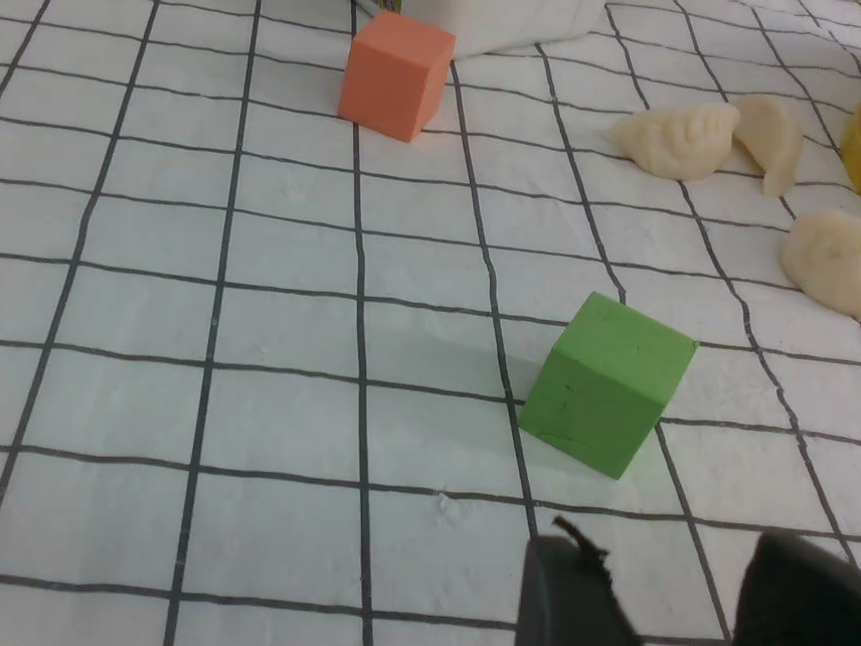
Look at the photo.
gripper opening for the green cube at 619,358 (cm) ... 3.4
